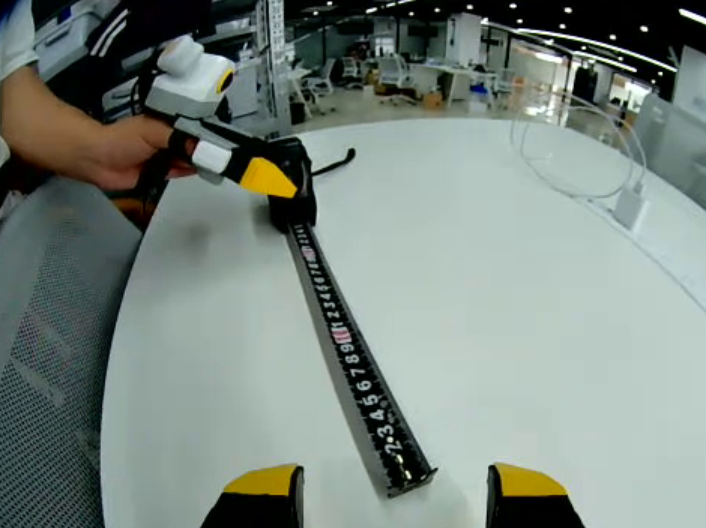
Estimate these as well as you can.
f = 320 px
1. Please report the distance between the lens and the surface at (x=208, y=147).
239 mm.
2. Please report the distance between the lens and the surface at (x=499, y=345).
190 mm.
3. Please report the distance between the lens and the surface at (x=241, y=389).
180 mm.
